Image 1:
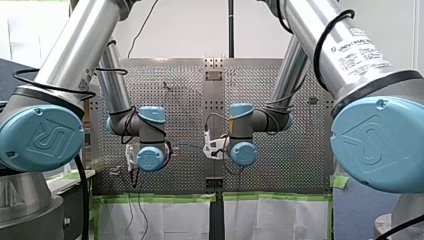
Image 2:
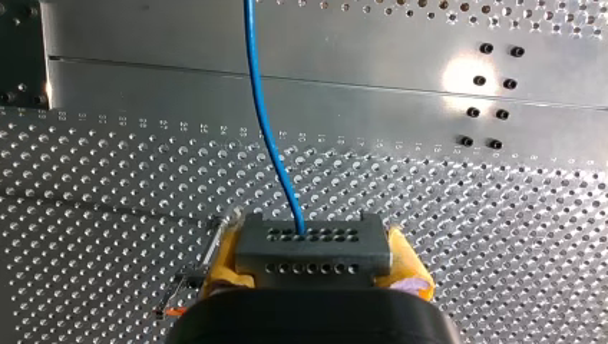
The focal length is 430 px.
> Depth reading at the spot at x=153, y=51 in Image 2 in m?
0.412 m
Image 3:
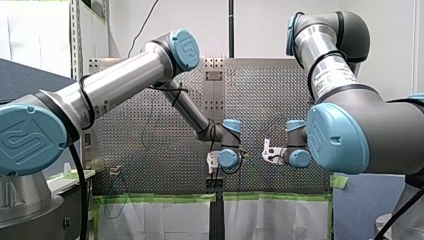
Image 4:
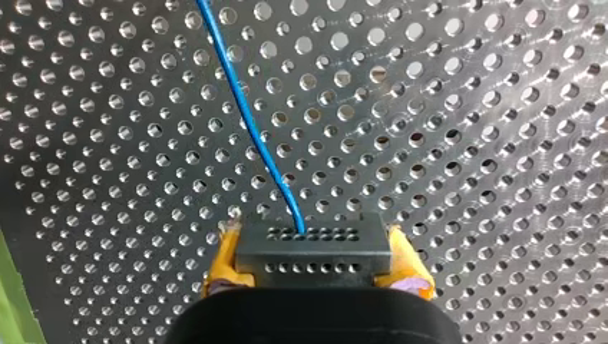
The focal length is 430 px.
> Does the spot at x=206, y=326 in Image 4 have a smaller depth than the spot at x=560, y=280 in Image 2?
yes
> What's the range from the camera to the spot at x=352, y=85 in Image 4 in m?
0.246 m
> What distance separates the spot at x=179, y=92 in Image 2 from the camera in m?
0.424 m
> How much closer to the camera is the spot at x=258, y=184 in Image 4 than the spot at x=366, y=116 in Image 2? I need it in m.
0.151 m
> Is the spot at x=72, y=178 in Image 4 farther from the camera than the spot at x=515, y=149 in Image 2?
no
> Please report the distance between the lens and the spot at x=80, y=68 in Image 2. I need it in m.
0.417 m
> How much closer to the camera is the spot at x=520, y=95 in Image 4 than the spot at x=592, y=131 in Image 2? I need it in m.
0.201 m
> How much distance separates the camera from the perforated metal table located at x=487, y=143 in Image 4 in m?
0.251 m
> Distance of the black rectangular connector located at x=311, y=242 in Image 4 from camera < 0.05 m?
no
